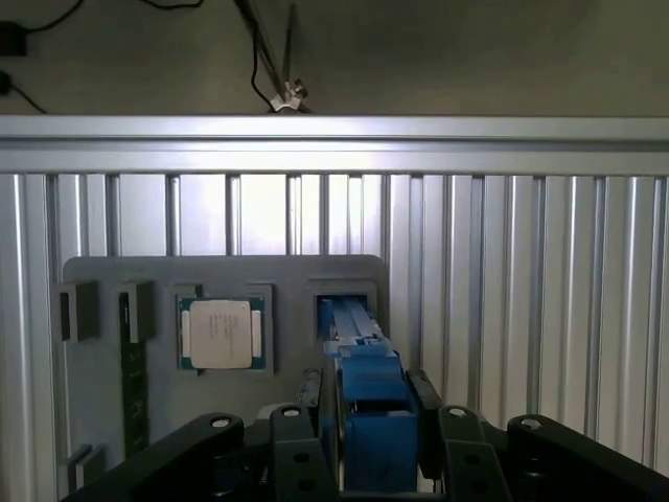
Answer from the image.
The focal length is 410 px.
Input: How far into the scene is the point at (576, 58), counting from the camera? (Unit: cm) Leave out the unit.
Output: 107.8
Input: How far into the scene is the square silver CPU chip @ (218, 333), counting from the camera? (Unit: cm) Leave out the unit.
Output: 25.1
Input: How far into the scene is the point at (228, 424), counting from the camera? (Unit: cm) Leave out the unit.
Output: 9.9
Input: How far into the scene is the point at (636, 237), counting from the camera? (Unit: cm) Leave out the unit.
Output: 26.9
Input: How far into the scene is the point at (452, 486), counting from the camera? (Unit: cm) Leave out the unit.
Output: 7.4
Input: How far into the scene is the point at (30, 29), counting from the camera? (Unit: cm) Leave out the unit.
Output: 107.4
